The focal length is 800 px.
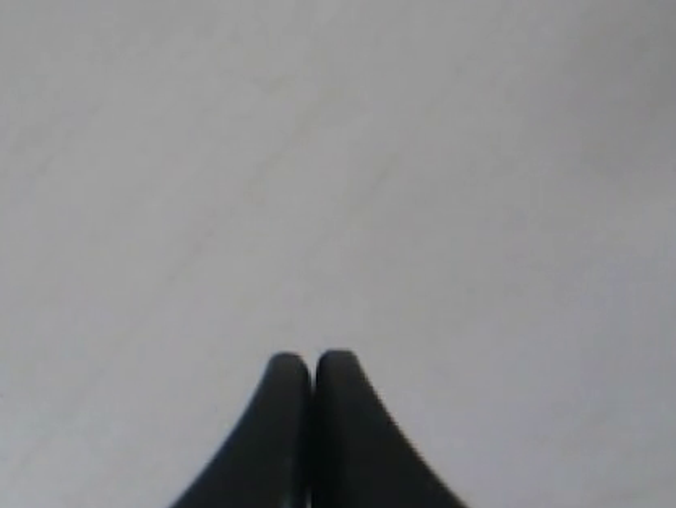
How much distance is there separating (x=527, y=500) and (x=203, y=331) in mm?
69

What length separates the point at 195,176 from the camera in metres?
0.150

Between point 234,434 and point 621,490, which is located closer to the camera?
point 234,434

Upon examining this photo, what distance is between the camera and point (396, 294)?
15.0cm

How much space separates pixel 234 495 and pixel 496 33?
0.299ft

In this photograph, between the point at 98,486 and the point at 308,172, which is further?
the point at 98,486

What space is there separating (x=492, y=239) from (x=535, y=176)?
1.4 centimetres

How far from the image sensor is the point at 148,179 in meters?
0.152

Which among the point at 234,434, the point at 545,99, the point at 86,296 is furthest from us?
the point at 86,296

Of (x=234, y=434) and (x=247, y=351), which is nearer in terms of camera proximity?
(x=234, y=434)

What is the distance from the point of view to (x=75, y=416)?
0.548 ft

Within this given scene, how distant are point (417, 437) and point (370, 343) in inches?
0.80

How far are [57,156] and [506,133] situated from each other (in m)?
0.085

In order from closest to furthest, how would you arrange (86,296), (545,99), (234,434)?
(234,434), (545,99), (86,296)

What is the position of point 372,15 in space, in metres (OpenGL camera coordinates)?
(0.006, 0.042, -0.138)

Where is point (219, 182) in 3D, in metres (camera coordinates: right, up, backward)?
(-0.022, 0.013, -0.150)

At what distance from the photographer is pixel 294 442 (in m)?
0.091

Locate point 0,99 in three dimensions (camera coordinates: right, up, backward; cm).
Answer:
(-6.5, 3.0, -15.2)

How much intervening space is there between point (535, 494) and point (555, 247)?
4.7 cm

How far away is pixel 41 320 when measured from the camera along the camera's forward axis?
163 millimetres

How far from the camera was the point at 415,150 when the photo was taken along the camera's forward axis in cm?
14.3

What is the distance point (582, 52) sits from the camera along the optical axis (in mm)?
135

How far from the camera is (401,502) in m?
0.080
